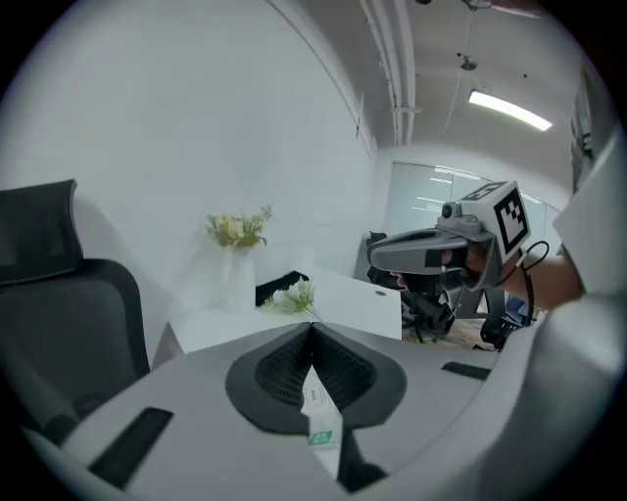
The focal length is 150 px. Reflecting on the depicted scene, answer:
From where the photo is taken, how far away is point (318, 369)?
9.1cm

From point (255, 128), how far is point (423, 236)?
1.999 ft

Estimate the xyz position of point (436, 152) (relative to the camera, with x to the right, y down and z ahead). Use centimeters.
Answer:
(208.7, -165.5, 177.1)

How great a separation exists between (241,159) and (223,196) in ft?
0.464

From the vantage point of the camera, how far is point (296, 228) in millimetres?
792

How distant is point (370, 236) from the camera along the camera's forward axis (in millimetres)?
2376

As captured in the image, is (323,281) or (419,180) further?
(419,180)

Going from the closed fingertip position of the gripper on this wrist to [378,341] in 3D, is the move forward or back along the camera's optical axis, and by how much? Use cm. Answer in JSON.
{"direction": "back", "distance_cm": 4.1}

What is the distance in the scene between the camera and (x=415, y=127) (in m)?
1.851

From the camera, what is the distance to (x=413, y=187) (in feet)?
6.798

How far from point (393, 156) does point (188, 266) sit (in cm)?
305.3

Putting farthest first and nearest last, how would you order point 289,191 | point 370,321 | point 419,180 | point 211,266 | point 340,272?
1. point 419,180
2. point 340,272
3. point 289,191
4. point 370,321
5. point 211,266

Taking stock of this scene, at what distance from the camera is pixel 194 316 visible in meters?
0.372

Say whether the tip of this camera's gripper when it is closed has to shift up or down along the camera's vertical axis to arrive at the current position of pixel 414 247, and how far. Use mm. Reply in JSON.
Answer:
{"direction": "up", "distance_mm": 56}

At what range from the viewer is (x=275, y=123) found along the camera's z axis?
1.611 ft

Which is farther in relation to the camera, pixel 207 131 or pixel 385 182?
pixel 385 182

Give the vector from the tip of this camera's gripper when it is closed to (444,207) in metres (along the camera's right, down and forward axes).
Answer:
(0.161, -0.108, 0.038)

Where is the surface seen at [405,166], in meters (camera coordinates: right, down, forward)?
(1.590, -1.436, 2.096)

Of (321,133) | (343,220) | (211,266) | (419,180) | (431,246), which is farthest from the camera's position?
(419,180)

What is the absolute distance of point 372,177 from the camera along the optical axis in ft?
7.420

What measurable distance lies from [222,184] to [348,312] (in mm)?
640

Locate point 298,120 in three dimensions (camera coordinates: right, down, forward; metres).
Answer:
(-0.070, -0.640, 0.589)

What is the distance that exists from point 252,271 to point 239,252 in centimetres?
8.0

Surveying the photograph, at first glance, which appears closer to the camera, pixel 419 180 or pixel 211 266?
pixel 211 266

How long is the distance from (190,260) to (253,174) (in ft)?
1.187

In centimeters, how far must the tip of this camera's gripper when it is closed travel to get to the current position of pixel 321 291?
61.6

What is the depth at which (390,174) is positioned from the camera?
87.38 inches
